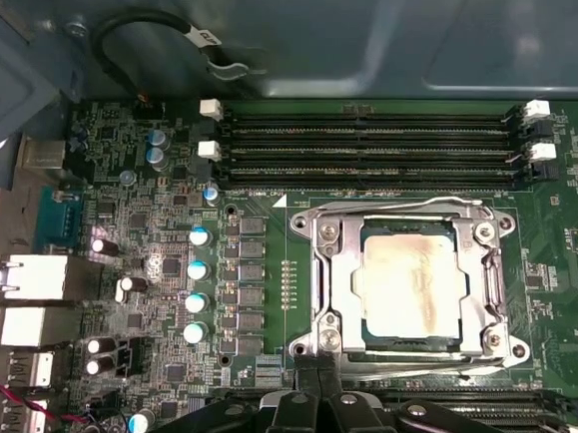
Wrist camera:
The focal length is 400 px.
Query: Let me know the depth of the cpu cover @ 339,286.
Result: roughly 169 millimeters
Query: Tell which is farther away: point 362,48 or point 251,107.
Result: point 251,107
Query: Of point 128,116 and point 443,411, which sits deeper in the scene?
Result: point 128,116
